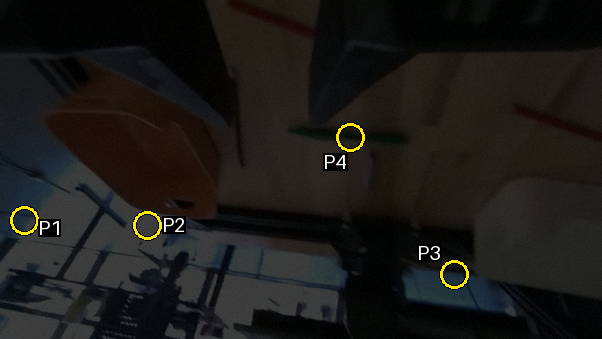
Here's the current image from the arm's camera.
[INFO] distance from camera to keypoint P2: 317.7 centimetres.
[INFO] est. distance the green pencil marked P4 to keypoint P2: 330.6 centimetres.
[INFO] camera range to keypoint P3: 60.2 centimetres.
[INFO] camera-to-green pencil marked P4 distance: 35.8 centimetres.
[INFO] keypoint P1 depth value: 369.7 centimetres.
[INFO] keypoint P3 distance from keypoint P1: 478.3 centimetres.
